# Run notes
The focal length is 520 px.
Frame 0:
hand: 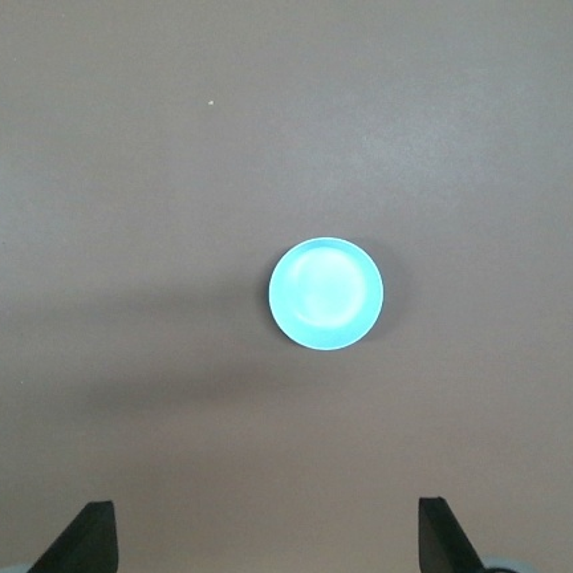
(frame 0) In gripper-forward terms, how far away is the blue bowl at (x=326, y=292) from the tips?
About 426 mm, forward only.

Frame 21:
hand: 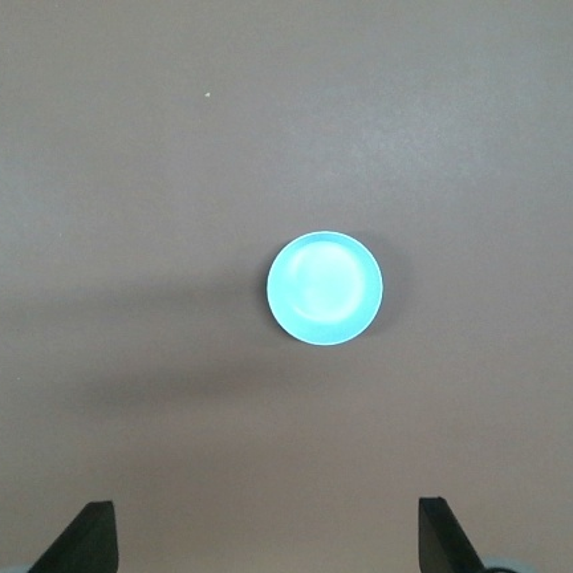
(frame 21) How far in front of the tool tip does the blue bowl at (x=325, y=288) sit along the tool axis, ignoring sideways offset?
420 mm ahead.

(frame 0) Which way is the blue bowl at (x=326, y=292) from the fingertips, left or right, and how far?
Maybe 43 mm right.

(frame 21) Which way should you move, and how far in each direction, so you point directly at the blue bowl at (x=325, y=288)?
Move the gripper 41 mm right and 47 mm up.

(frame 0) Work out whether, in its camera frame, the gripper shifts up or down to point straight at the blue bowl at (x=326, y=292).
The answer is up.

